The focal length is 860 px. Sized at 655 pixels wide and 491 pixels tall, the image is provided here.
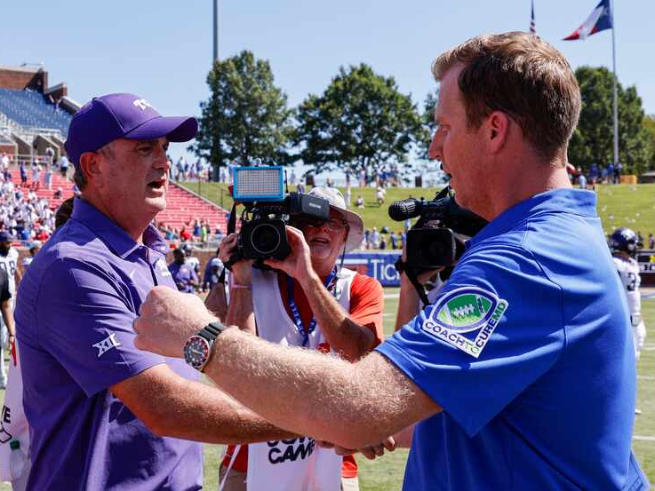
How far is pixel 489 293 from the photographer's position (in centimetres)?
166

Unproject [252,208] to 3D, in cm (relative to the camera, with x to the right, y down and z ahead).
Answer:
(-30, -15, 347)

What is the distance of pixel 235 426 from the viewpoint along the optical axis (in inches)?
91.2

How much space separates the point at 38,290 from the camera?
2374 mm

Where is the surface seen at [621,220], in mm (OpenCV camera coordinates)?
(16805, -1422, 49395)

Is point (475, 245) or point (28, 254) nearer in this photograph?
point (475, 245)

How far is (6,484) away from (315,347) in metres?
4.09

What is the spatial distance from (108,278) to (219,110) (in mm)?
70463

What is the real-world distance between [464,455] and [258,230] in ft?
5.87

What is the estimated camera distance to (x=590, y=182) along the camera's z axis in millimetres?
62441

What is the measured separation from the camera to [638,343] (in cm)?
1111

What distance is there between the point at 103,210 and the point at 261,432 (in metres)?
1.00

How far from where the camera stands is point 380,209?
52460mm

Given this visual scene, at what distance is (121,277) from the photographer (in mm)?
2541

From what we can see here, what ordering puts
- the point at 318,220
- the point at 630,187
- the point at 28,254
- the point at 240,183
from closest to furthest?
the point at 240,183
the point at 318,220
the point at 28,254
the point at 630,187

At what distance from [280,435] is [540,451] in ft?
2.86

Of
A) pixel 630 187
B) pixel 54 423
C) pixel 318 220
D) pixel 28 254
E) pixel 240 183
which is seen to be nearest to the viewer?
pixel 54 423

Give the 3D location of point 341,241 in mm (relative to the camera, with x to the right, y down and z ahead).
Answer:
(73, -18, 4426)

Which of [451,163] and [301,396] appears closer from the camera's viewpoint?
[301,396]

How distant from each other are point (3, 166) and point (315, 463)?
4102 centimetres

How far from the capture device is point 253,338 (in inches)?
70.6

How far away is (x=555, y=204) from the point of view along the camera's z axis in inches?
73.9

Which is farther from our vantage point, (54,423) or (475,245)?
(54,423)
